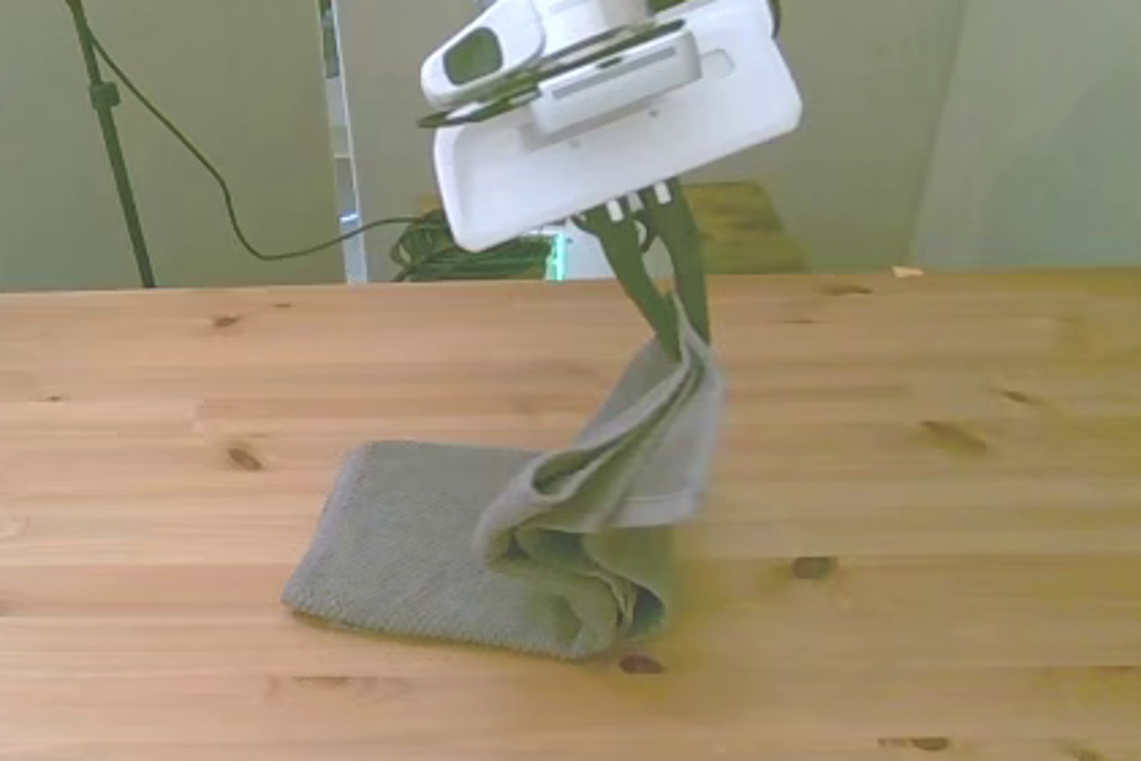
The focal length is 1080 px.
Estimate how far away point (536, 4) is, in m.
0.542
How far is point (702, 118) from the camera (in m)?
0.570
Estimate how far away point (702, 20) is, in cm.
56.5
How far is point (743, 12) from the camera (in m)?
0.565
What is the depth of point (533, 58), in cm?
55.6
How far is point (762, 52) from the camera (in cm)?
56.6
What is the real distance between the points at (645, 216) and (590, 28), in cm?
10.4
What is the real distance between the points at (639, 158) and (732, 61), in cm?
7.0
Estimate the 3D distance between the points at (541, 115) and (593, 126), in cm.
2.8
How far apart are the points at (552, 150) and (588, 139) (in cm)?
2.0
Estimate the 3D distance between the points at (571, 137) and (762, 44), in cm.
11.0
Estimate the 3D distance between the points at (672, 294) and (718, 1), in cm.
15.5
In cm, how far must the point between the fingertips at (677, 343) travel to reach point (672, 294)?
3.0
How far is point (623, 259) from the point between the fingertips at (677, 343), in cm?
5.8
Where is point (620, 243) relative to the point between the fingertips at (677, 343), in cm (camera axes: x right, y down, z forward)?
-3.4, -5.4, -1.7
